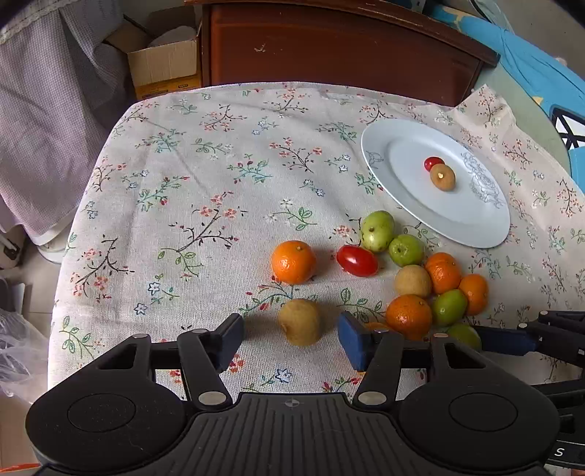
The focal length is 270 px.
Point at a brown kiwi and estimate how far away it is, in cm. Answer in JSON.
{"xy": [300, 321], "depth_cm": 15.1}
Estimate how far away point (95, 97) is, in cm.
31.4
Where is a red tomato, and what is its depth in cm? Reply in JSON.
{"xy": [357, 260], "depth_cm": 18.8}
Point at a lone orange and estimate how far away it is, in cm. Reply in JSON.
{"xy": [293, 262], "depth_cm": 17.2}
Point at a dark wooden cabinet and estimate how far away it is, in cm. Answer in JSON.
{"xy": [340, 48], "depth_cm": 28.8}
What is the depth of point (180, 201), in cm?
21.3
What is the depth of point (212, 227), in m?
0.203
